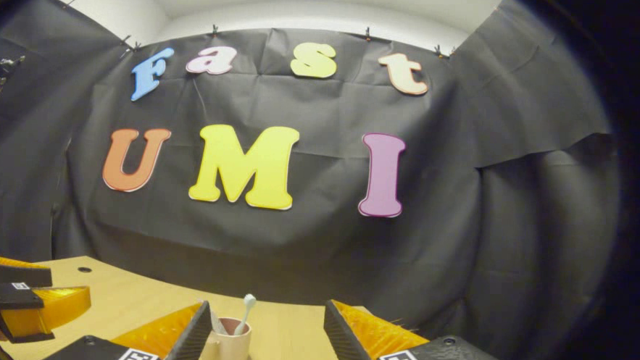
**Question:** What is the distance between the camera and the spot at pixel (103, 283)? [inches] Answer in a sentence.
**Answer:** Looking through the camera, the spot at pixel (103, 283) is about 15.7 in away.

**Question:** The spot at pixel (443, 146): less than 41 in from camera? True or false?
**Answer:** true

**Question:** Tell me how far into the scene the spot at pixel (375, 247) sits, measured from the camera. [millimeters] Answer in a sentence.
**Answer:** From where the picture was taken, the spot at pixel (375, 247) is about 691 mm away.

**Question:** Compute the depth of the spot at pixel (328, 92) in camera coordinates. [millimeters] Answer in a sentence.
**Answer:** Looking through the camera, the spot at pixel (328, 92) is about 830 mm away.

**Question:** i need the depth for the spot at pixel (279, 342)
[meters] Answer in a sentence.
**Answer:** The spot at pixel (279, 342) lies at roughly 0.390 m from the camera.

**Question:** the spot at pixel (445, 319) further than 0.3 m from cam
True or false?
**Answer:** true

